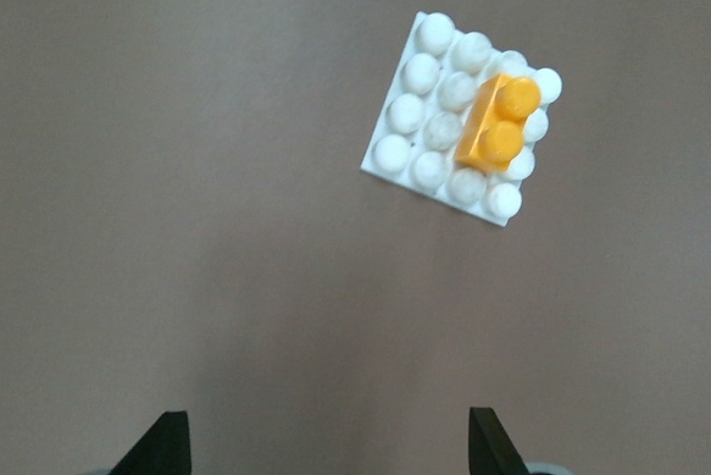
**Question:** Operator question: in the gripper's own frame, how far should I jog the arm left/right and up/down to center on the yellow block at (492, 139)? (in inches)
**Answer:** 3.9 right / 4.6 up

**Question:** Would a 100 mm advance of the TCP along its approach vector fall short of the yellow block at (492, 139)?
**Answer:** Yes.

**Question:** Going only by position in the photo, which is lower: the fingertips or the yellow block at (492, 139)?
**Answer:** The fingertips.

